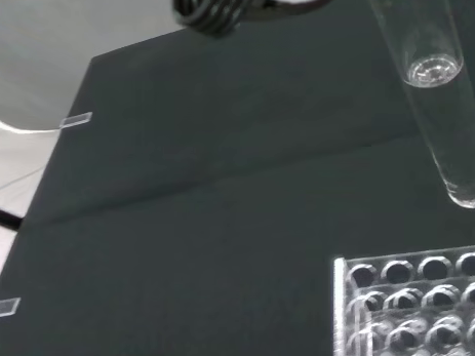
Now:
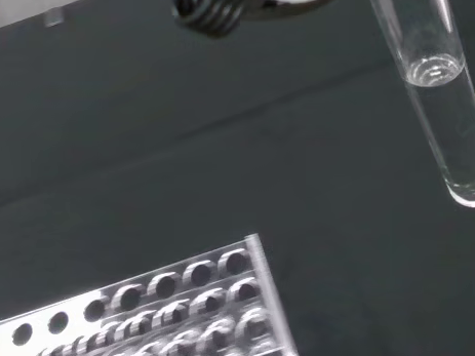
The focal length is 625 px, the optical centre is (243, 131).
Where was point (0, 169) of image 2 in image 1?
[382, 107]
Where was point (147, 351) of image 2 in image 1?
out of view
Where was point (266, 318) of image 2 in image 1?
out of view
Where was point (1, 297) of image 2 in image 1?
[403, 227]
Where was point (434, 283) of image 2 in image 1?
out of view
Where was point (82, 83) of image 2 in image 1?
[461, 29]
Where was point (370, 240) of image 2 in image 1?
out of view
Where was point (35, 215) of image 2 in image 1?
[427, 155]
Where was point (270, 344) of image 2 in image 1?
out of view
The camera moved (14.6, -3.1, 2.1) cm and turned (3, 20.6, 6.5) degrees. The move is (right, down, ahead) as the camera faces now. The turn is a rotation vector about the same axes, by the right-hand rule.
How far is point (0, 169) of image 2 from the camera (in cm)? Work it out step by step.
In image 1: (382, 107)
Lens distortion: small
Without the rotation = (382, 107) rotated by (-3, -20.6, -6.5) degrees = (153, 138)
Shift in x = 153 - 0 = 153 px
Pixels from centre = 153 - 243 = -90 px
Depth = (focal length * move right - pixels from centre * move ahead) / shift = (625 * 14.6 - (-90) * 2.1) / 153 = (9125 - (-189)) / 153 = 9314 / 153 = 60.9 cm
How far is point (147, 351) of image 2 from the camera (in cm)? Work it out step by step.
In image 1: out of view, so can't triangulate
Depth by eye ≈ 38.4 cm
